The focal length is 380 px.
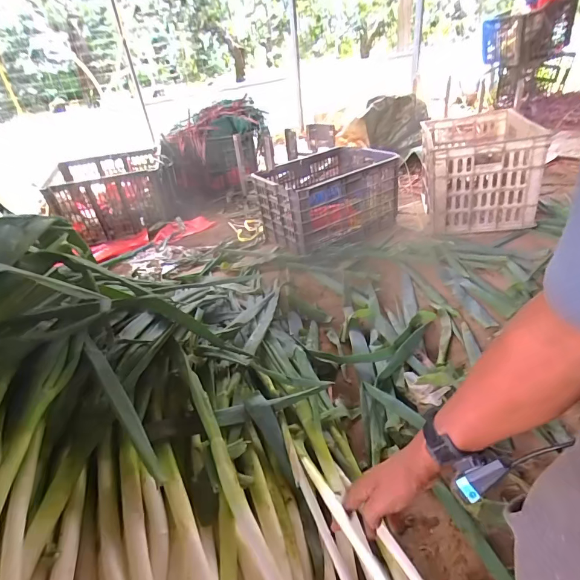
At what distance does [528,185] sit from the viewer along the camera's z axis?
1.190 metres

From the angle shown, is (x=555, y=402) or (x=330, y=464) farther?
(x=330, y=464)

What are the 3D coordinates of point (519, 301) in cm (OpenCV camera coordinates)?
(58.7, 3.0, 96.2)

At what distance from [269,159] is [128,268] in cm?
80.7

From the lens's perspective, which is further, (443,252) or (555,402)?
(443,252)

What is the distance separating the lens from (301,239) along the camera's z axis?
4.183 feet

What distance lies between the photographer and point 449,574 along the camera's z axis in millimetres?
541

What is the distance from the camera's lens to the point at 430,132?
1.567 meters

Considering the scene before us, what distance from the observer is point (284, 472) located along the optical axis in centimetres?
63.8

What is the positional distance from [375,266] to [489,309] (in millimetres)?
360

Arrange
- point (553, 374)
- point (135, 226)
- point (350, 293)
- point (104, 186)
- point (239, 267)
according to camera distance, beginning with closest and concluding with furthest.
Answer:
1. point (553, 374)
2. point (350, 293)
3. point (239, 267)
4. point (104, 186)
5. point (135, 226)

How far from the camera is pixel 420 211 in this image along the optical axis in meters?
1.502

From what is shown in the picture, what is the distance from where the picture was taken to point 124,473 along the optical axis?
21.44 inches

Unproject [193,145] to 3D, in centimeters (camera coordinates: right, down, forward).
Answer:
(-43.5, -64.9, 168.7)

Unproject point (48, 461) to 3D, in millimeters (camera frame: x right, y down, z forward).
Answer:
(-352, 250, 547)

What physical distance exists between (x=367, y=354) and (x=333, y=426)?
0.633ft

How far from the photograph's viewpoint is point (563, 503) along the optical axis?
0.647 feet

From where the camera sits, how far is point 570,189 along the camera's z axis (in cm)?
153.3

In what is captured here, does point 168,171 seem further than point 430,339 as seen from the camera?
Yes

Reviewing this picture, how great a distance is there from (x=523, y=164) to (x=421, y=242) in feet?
1.234

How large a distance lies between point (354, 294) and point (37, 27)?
243.1 centimetres

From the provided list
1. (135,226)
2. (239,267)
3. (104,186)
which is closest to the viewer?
(239,267)

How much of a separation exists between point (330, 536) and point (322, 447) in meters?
0.147
